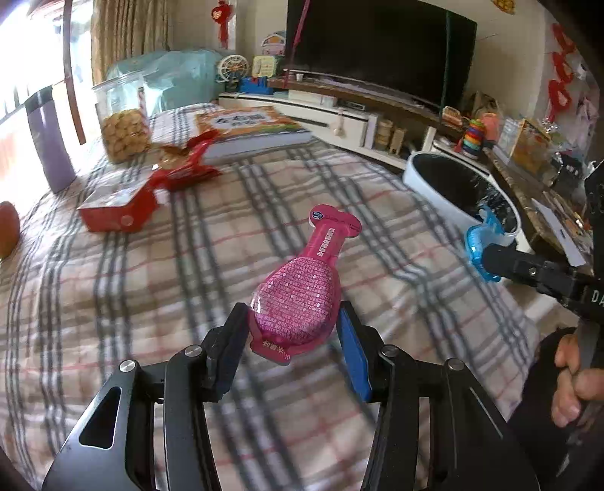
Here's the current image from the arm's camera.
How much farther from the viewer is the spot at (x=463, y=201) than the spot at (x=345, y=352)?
23.7 cm
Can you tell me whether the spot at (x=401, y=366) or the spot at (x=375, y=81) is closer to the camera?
The spot at (x=401, y=366)
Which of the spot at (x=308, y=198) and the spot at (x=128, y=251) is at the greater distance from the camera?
The spot at (x=308, y=198)
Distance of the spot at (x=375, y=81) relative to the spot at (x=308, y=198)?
143.2 cm
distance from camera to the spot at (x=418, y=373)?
6.1 cm
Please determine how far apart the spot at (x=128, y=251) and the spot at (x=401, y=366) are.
21.3 cm
